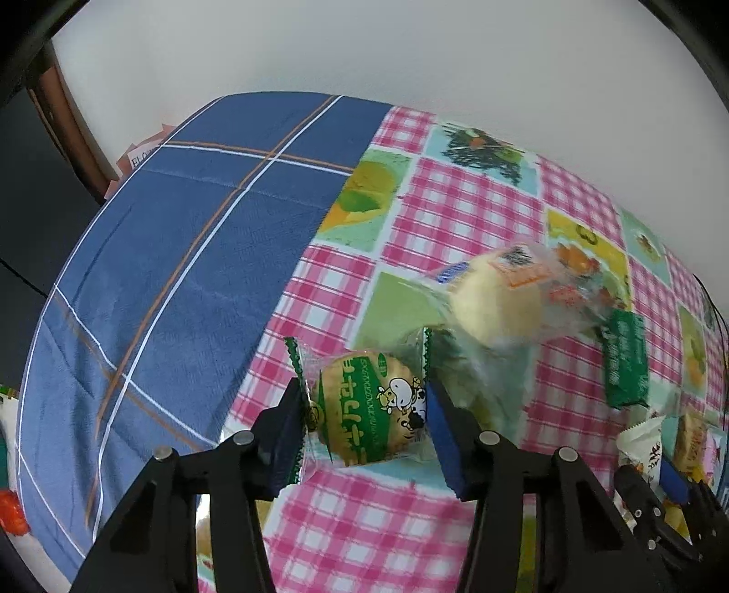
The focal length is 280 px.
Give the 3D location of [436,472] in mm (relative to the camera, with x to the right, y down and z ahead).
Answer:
(40, 87, 132)

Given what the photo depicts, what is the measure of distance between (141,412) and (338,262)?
0.559ft

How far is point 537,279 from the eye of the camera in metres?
0.120

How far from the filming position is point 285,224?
0.629ft

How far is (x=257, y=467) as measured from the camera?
0.066 m

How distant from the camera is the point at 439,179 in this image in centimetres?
21.1

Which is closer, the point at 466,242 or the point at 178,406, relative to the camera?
the point at 178,406

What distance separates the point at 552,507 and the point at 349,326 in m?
0.137

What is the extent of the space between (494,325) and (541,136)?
27.2 centimetres

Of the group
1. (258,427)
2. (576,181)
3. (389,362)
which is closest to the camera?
(258,427)

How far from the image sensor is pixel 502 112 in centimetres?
22.5

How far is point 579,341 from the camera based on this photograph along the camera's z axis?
162 millimetres

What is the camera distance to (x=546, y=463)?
0.061 meters

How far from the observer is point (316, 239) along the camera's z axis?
18.6cm

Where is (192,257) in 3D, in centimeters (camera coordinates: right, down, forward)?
(-12.8, -4.2, 18.0)

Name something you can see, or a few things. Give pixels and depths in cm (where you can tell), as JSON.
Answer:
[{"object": "green cow-print snack pack", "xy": [369, 415], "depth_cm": 10.3}, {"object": "blue plaid cloth", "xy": [182, 256], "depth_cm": 18.0}, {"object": "clear-wrapped yellow bun", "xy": [497, 310]}]

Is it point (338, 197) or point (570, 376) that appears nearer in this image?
point (570, 376)

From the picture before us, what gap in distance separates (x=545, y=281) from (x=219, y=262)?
0.670ft
